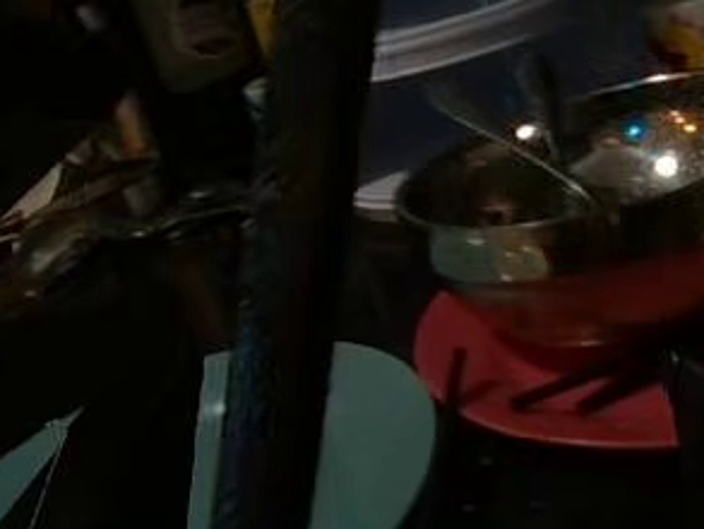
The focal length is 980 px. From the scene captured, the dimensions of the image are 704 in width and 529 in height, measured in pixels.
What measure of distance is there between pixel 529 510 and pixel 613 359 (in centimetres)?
7.2

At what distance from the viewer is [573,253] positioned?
12.77 inches

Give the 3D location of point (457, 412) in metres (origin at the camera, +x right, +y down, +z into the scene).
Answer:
(0.038, 0.053, 0.350)

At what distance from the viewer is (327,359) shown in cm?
8.1

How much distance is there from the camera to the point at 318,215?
77 mm

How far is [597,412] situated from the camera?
1.105 ft

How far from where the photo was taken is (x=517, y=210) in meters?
0.412

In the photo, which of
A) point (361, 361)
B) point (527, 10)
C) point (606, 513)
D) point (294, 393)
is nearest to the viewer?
point (294, 393)

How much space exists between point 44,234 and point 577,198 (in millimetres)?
477

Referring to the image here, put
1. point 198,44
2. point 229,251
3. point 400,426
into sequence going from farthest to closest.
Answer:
point 198,44 → point 229,251 → point 400,426

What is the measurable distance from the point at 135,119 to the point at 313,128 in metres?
0.750

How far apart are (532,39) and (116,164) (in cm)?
41.6

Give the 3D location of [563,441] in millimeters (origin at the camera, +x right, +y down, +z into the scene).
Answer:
(68, 56, 313)

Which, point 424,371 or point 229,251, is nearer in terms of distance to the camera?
point 424,371

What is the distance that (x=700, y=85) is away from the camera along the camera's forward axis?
40.1cm

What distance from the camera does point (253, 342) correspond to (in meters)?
0.080

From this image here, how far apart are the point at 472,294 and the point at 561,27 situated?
0.752 feet

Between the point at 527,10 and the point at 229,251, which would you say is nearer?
the point at 527,10

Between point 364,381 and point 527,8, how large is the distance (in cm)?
24.4

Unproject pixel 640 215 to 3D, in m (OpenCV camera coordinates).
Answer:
(0.094, -0.016, 0.312)

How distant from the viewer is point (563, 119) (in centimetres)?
44.1

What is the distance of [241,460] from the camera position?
0.081m

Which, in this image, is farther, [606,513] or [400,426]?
[400,426]
